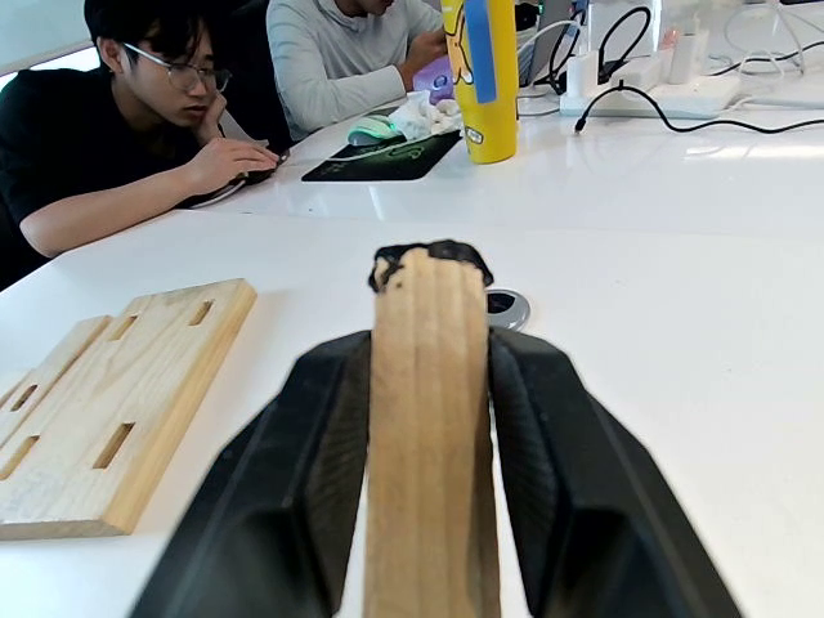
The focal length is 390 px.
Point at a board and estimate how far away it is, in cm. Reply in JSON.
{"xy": [93, 437], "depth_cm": 28.0}
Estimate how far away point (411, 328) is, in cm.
8.6
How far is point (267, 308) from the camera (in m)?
0.397
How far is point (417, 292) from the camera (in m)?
0.087
